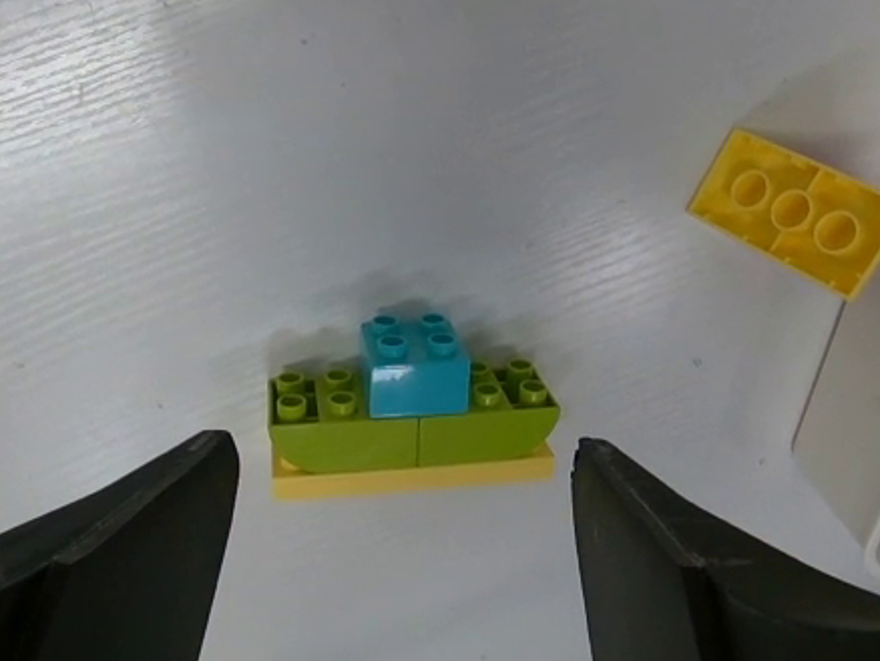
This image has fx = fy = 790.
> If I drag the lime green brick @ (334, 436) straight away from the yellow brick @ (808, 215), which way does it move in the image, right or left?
left
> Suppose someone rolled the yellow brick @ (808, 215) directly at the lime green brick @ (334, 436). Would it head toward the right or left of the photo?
left
